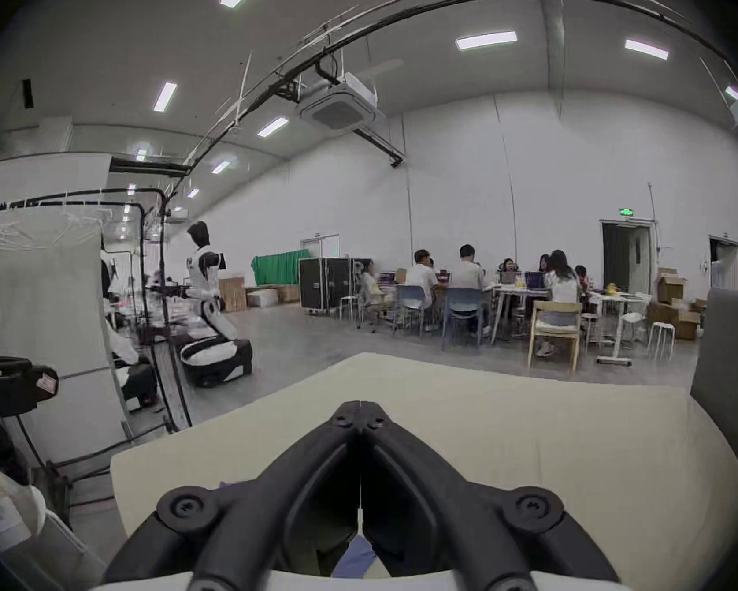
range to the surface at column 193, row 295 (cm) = 178.6
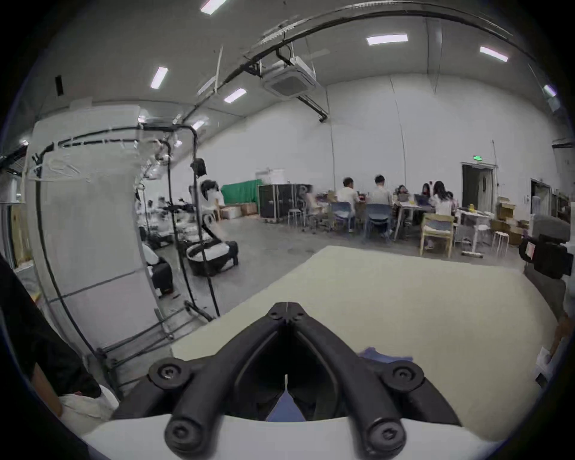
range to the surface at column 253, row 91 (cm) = 544.7
